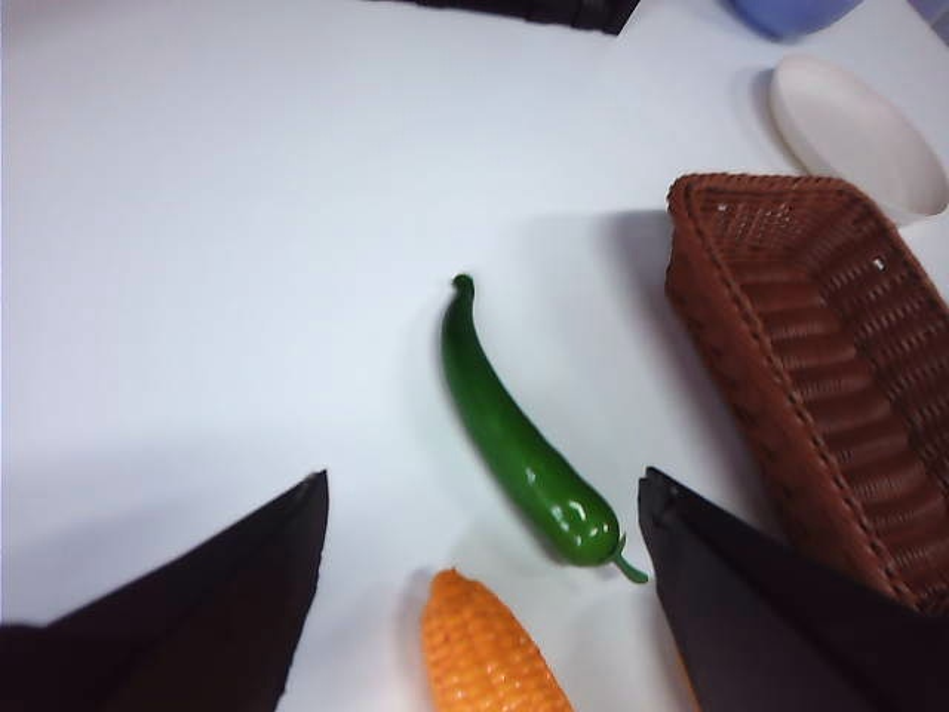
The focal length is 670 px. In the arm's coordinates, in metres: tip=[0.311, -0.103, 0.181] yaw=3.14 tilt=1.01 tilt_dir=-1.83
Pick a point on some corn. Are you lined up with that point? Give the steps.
Corn: pixel (484, 653)
Going straight down, the gripper lands at: (328, 652)
Offset right in the image: about 0.043 m
Offset up in the image: about -0.007 m
Image right, in the arm's axes = (cos(yaw), sin(yaw)) = (cos(3.14), sin(3.14)) = (-1.000, 0.002)
Image up, in the arm's axes = (-sin(yaw), cos(yaw)) = (-0.002, -1.000)
Move = offset right * image right + offset up * image up = 0.043 * (-1.000, 0.002) + (-0.007) * (-0.002, -1.000) = (-0.043, 0.007) m
Target = tip + move = (0.311, -0.103) + (-0.043, 0.007) = (0.268, -0.096) m
Length of the move = sqrt((-0.043)^2 + 0.007^2) = 0.044 m
Lined up (within 0.02 m)? 0.044 >= 0.02, so no
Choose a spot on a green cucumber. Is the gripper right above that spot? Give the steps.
Green cucumber: pixel (519, 438)
Going straight down, the gripper lands at: (328, 652)
Offset right in the image: about 0.065 m
Offset up in the image: about 0.084 m
Image right, in the arm's axes = (cos(yaw), sin(yaw)) = (cos(3.14), sin(3.14)) = (-1.000, 0.002)
Image up, in the arm's axes = (-sin(yaw), cos(yaw)) = (-0.002, -1.000)
Move = offset right * image right + offset up * image up = 0.065 * (-1.000, 0.002) + 0.084 * (-0.002, -1.000) = (-0.065, -0.084) m
Target = tip + move = (0.311, -0.103) + (-0.065, -0.084) = (0.246, -0.187) m
Length of the move = sqrt((-0.065)^2 + (-0.084)^2) = 0.106 m
Lined up (within 0.02 m)? 0.106 >= 0.02, so no
